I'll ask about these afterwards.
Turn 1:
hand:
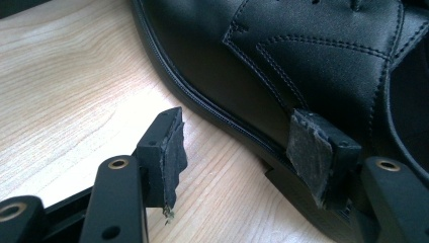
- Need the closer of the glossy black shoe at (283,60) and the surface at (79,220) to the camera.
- The surface at (79,220)
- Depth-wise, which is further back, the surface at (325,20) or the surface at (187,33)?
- The surface at (187,33)
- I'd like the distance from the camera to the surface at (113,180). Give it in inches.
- About 2.5 inches
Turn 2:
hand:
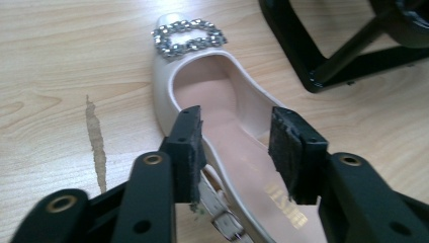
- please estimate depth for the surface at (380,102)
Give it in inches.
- About 10.6 inches
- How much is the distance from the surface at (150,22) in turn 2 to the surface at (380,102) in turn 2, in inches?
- About 11.3 inches
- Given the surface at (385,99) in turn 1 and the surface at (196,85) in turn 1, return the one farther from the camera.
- The surface at (196,85) in turn 1
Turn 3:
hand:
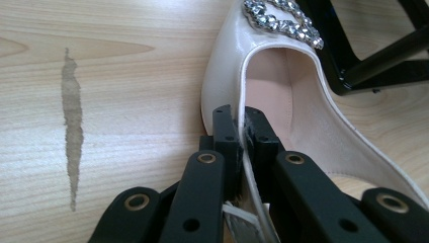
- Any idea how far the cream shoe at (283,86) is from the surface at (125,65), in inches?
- About 4.7 inches
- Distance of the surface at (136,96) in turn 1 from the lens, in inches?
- About 5.8 inches
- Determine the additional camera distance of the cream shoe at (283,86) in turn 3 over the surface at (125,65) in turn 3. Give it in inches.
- About 1.3 inches
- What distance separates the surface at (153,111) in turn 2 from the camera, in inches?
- About 7.5 inches
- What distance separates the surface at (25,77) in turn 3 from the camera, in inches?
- About 4.7 inches
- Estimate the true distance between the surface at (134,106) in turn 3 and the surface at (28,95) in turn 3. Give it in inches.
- About 2.1 inches
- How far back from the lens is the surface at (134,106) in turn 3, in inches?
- About 5.4 inches
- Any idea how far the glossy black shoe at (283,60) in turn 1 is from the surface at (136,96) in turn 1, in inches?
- About 3.8 inches
